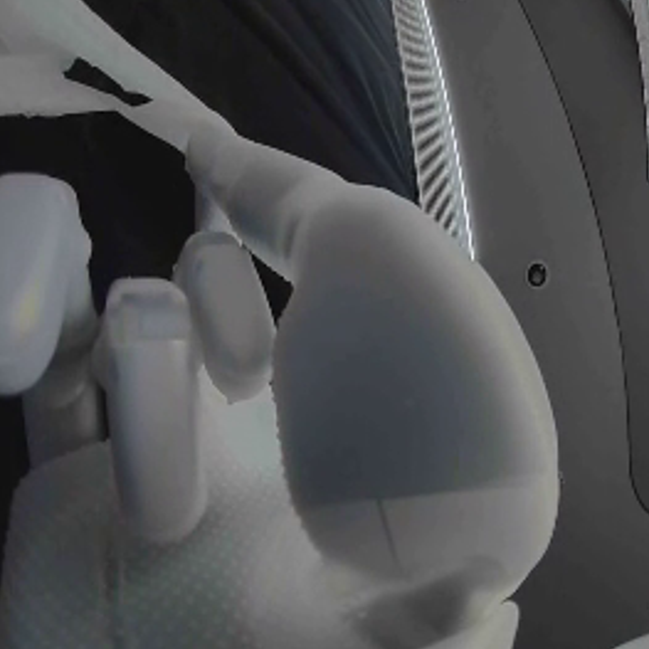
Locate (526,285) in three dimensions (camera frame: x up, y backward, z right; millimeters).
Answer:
(100, -1254, 841)

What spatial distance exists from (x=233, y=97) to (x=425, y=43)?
148.8 cm

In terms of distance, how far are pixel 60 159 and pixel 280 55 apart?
64.9 centimetres

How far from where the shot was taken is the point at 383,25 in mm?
1494

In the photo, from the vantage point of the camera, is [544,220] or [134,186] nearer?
[134,186]

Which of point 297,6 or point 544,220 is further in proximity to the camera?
point 544,220

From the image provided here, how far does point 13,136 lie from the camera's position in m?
0.273

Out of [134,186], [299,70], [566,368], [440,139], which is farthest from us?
[440,139]

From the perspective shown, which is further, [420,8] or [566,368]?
[420,8]

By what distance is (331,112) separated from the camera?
97.1 cm

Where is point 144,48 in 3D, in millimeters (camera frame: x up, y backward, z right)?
(393, -450, -322)

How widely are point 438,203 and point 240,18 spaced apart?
45.35 inches

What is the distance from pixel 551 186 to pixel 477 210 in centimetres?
34.3

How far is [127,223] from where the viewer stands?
1.364 ft

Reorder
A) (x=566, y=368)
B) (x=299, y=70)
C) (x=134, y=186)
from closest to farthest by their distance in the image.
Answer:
(x=134, y=186), (x=299, y=70), (x=566, y=368)

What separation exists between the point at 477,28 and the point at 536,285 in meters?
1.104

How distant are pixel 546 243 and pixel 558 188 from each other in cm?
19.4

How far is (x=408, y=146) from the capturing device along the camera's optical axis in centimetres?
156.2

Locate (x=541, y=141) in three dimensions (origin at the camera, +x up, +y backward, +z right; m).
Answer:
(0.588, -1.207, 0.977)

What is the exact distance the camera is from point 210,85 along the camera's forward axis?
577 millimetres

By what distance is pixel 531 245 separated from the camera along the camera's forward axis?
4.071 ft

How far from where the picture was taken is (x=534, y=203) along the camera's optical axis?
48.65 inches

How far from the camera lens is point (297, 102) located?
2.696 ft
